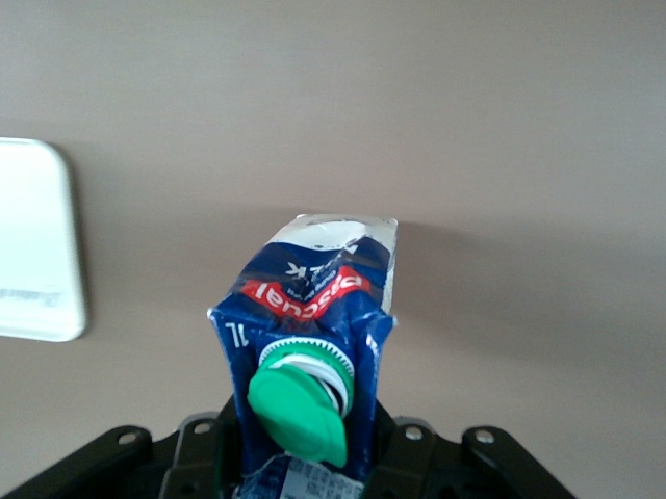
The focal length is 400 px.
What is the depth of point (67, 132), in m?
0.391
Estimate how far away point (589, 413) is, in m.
0.388
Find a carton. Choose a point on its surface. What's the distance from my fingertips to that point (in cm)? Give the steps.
Where the fingertips would meet: at (309, 397), depth ≈ 16.4 cm
Carton: at (312, 301), depth ≈ 12.8 cm
Ahead = object depth - fingertip depth = 12.8 - 16.4 = -3.6 cm
Right of the fingertips ≈ 0.4 cm
Down from the fingertips ≈ -4.4 cm
Straight-line distance = √(ahead² + right² + down²) = √((-3.6)² + 0.4² + (-4.4)²) = 5.7 cm
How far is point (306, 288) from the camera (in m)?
0.136
